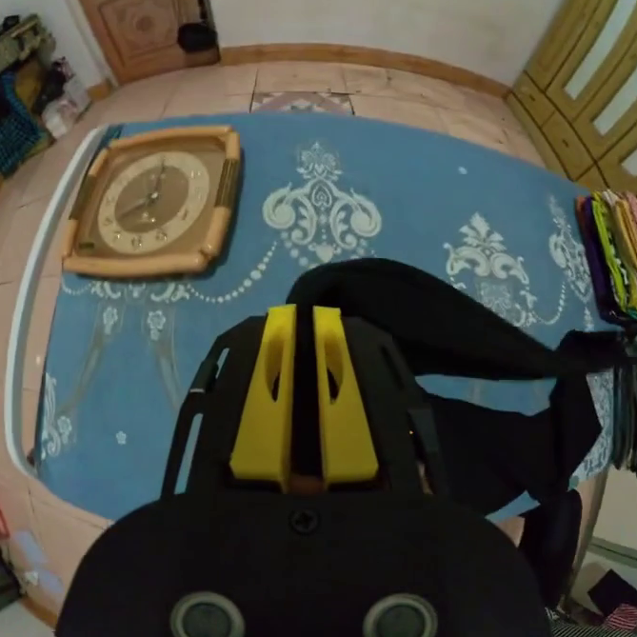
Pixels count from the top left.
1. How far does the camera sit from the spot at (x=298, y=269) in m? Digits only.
0.509
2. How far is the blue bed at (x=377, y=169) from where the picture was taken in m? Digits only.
0.579
